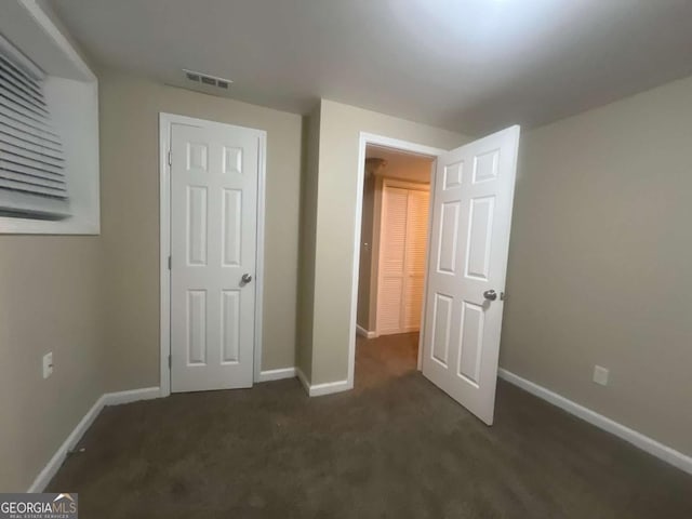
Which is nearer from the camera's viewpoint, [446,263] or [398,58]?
[398,58]

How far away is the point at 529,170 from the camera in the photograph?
2.42 meters

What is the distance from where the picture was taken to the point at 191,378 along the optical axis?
2096mm

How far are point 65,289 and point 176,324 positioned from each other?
70 cm

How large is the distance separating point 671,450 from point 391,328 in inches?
97.6

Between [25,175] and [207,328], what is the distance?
1314 mm

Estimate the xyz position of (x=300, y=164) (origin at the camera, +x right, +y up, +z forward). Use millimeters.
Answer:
(-384, 791, 2289)

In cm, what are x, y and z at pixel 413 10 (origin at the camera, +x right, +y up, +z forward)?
(30, 109, 120)

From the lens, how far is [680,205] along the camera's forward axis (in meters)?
1.61

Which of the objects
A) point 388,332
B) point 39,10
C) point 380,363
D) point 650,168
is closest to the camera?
point 39,10

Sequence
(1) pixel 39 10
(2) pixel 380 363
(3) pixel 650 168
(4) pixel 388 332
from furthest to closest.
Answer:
(4) pixel 388 332 > (2) pixel 380 363 > (3) pixel 650 168 > (1) pixel 39 10

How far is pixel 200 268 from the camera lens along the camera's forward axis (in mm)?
2055

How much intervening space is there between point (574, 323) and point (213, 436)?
8.70ft

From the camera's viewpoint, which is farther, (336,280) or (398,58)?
(336,280)

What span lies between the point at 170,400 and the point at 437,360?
6.93 ft

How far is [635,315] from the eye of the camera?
70.1 inches

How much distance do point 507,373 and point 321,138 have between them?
2.63 m

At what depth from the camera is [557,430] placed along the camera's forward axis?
186cm

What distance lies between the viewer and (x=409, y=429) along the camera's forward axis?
1.81 metres

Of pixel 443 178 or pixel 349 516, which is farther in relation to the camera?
pixel 443 178

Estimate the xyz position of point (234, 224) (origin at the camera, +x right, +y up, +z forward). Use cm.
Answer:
(-86, 27, 211)

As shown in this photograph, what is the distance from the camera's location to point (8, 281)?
1.10 meters

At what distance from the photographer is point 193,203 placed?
2.00m
